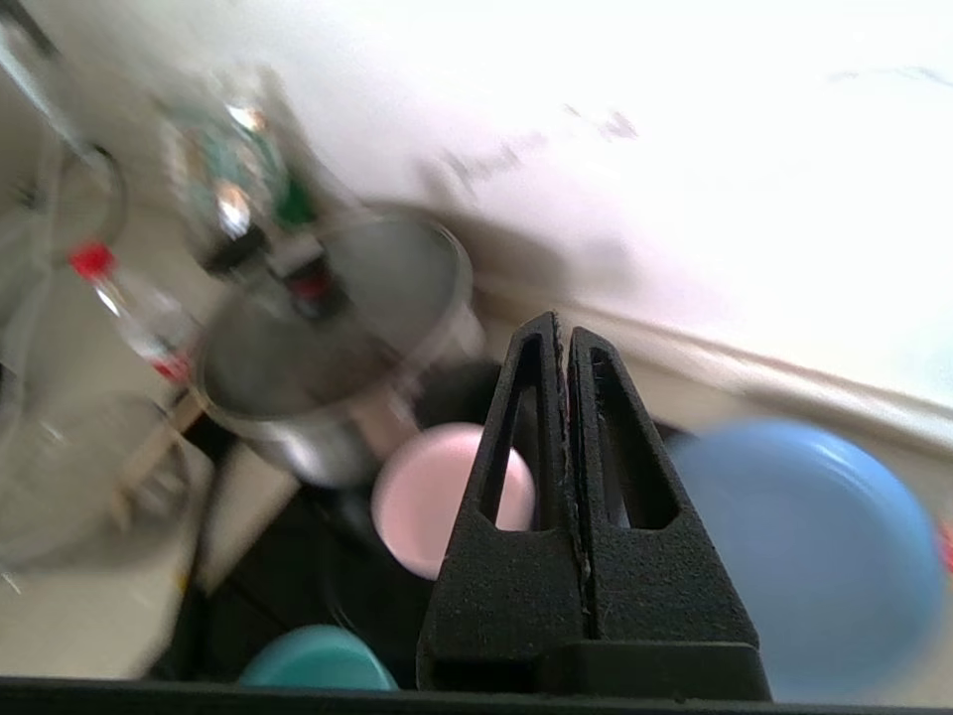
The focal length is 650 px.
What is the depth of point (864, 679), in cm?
38.8
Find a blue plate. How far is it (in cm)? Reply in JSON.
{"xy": [817, 524], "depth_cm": 45.2}
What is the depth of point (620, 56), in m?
0.404
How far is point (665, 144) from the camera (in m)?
0.438
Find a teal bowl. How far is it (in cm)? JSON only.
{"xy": [319, 656], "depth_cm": 46.9}
